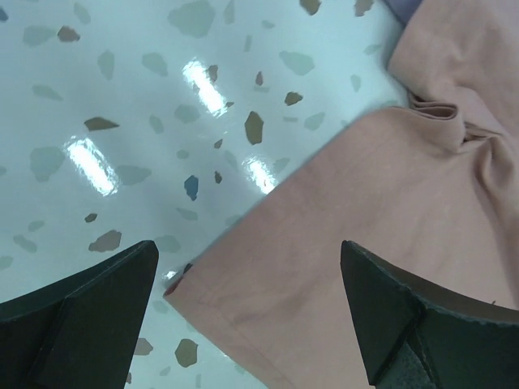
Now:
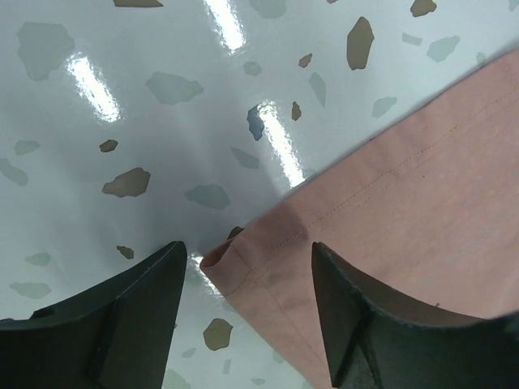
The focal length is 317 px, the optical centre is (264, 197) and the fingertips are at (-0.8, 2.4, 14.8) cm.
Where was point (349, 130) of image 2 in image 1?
[259, 184]
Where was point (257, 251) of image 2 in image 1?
[205, 280]
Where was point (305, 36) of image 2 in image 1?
[215, 129]
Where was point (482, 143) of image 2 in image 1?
[362, 179]
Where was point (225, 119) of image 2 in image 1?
[169, 189]
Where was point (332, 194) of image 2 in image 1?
[255, 231]
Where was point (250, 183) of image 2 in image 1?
[194, 230]
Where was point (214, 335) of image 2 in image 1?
[184, 353]
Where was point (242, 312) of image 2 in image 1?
[201, 330]
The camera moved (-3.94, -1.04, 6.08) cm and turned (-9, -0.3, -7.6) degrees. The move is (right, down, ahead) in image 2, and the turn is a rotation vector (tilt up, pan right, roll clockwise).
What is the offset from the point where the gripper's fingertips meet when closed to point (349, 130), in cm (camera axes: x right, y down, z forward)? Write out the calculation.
Same point in image 1: (259, 184)
Lens distortion: small
Without the rotation = (259, 184) rotated by (9, 0.3, 7.6) degrees = (266, 133)
Disparity in x = 266 - 349 = -83 px
Pixels from centre = 266 - 264 = 2 px
Depth = (focal length * move right - pixels from centre * move ahead) / disparity = (317 * (-3.94) - 2 * 6.08) / (-83) = (-1248.98 - 12.16) / (-83) = -1261.14 / (-83) = 15.2 cm
Right of the camera = (x - centre x) * depth / focal length = (349 - 264) * 15.2 / 317 = 4.1 cm
Down from the camera = (y - centre y) * depth / focal length = (130 - 197) * 15.2 / 317 = -3.2 cm
From the fingertips = (right, down, depth) - fingertips = (4.1, -3.2, 15.2) - (-0.8, 2.4, 14.8) = (4.9, -5.6, 0.4) cm
Between the fingers? no
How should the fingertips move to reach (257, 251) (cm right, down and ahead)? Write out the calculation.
Same point in image 1: (205, 280)
Lens distortion: small
Without the rotation = (205, 280) rotated by (9, 0.3, 7.6) degrees = (201, 220)
Disparity in x = 201 - 257 = -56 px
Pixels from centre = 201 - 264 = -63 px
Depth = (focal length * move right - pixels from centre * move ahead) / disparity = (317 * (-3.94) - (-63) * 6.08) / (-56) = (-1248.98 - (-383.04)) / (-56) = -865.94 / (-56) = 15.5 cm
Right of the camera = (x - centre x) * depth / focal length = (257 - 264) * 15.5 / 317 = -0.3 cm
Down from the camera = (y - centre y) * depth / focal length = (251 - 197) * 15.5 / 317 = 2.6 cm
From the fingertips = (right, down, depth) - fingertips = (-0.3, 2.6, 15.5) - (-0.8, 2.4, 14.8) = (0.5, 0.2, 0.7) cm
Between the fingers? yes
